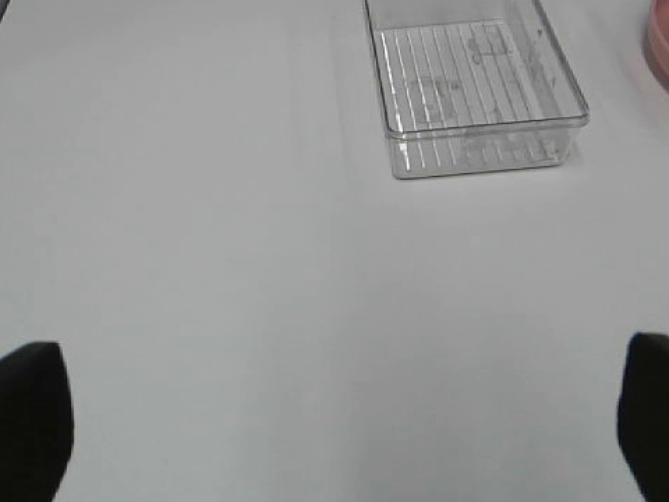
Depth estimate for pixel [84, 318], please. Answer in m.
0.421
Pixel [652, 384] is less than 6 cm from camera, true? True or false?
false
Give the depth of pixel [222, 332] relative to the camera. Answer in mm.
412
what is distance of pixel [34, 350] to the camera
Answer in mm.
112
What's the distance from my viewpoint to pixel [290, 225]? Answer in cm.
45.8
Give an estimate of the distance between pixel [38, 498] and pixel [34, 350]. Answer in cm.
2.3
